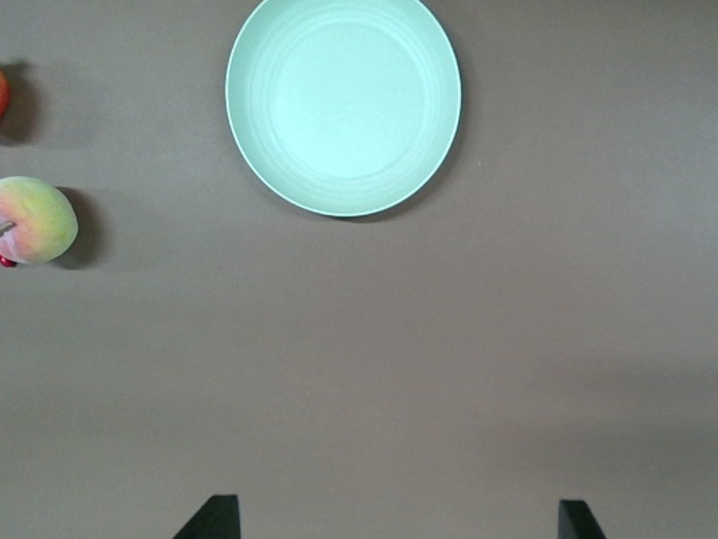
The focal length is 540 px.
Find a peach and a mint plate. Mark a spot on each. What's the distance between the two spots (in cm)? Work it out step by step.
Peach: at (31, 219), depth ≈ 49.7 cm
Mint plate: at (341, 92), depth ≈ 53.5 cm
Offset in the image plane ≈ 31.1 cm
Depth offset = 53.5 - 49.7 = 3.8 cm
Straight-line distance = √(offset in the image plane² + depth offset²) = √(31.1² + 3.8²) = 31.3 cm
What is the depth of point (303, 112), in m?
0.537
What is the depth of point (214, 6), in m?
0.529
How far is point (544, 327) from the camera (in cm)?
56.4
